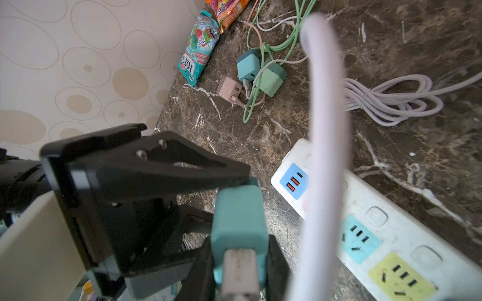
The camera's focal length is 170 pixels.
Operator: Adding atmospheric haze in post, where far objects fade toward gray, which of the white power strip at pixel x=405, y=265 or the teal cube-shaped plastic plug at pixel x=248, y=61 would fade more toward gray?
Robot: The teal cube-shaped plastic plug
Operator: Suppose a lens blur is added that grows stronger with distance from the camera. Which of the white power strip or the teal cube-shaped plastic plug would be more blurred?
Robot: The teal cube-shaped plastic plug
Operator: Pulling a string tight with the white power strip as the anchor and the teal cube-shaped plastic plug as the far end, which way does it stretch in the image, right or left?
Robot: Left
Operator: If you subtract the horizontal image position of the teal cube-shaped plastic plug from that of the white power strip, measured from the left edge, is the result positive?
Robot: Yes
